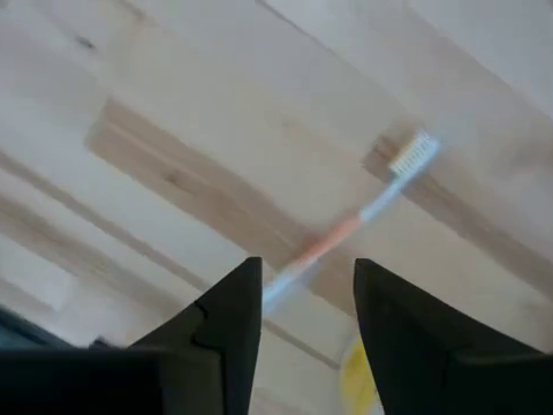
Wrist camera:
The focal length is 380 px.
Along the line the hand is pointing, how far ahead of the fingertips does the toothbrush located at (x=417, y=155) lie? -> 13.0 cm from the fingertips.
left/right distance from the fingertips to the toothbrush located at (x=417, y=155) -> Looks like 7.7 cm to the right.
